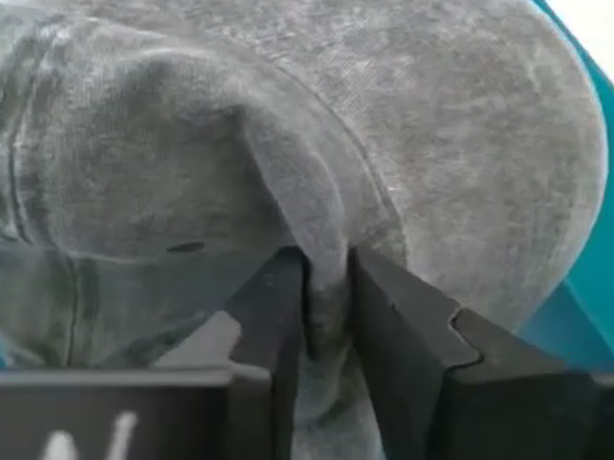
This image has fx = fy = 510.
Is it an upward or downward move in the gripper's image to point at the grey hat near (249, 134)? Reply in plain English.
It's up.

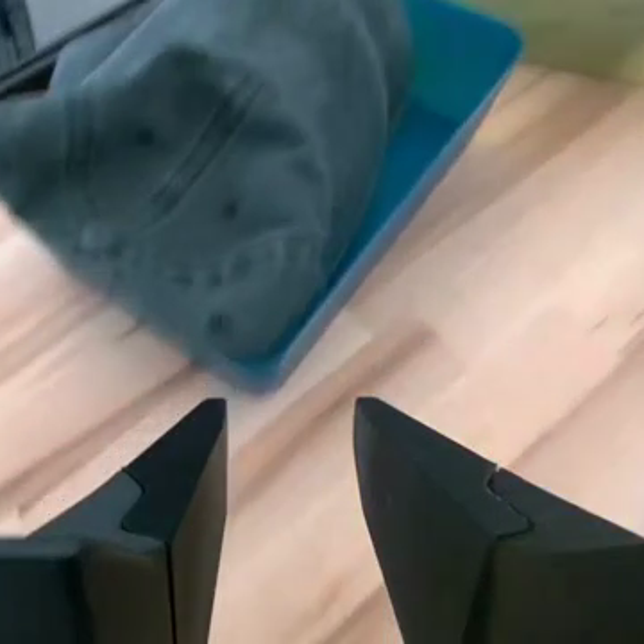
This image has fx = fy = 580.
Is it an upward or downward move in the gripper's image to point at the blue bin near (451, 90)? Reply in plain English.
It's up.

